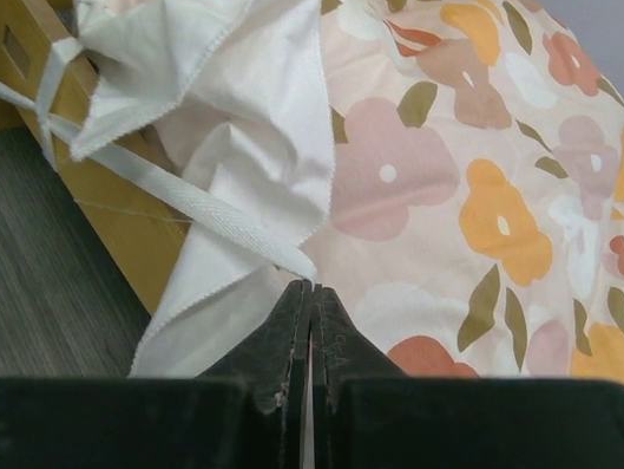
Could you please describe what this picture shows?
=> A dark gripper is at the end of a white fabric strap, with floral-patterned fabric, white cloth and a yellowish-brown wooden-looking rail around it.
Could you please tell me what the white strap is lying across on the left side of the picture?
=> The strap lies across the yellowish-brown rail and the white cloth.
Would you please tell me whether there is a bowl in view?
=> No, there isn't.
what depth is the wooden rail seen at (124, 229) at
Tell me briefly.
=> 20.2 cm from the camera.
